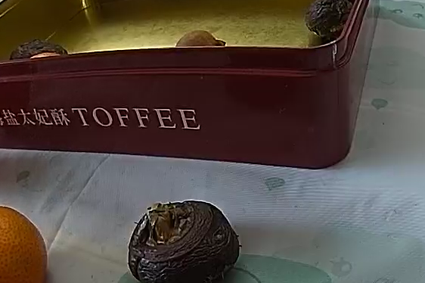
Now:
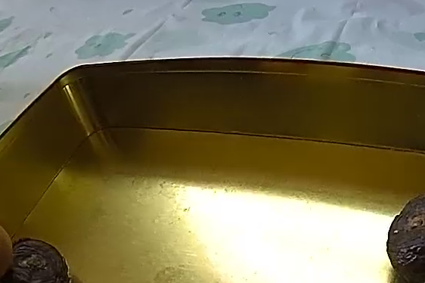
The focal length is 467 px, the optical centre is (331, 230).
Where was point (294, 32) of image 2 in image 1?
out of view
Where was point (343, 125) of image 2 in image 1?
out of view
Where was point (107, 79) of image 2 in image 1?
out of view
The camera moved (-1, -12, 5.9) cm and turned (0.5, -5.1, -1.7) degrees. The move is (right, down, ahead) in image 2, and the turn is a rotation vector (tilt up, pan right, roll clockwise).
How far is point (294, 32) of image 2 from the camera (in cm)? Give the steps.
Match in image 1: out of view, so can't triangulate
Estimated depth ~ 33.3 cm
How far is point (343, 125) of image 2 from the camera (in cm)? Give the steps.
Match in image 1: out of view, so can't triangulate
Estimated depth ~ 23.0 cm
